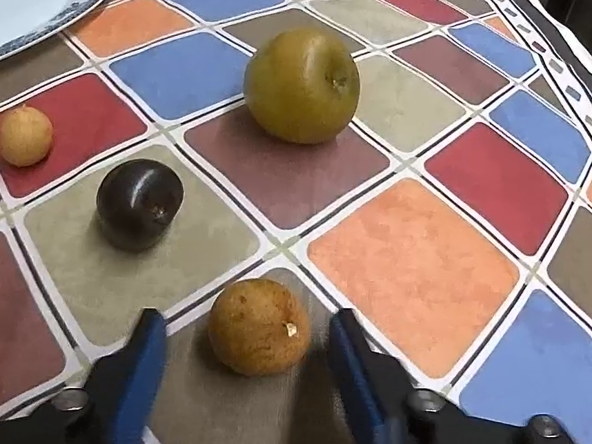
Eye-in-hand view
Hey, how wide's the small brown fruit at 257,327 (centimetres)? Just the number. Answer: 2.9
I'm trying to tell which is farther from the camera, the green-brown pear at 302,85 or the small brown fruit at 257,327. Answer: green-brown pear
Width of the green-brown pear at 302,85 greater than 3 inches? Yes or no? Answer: no
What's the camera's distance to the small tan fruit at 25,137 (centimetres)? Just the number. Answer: 15.2
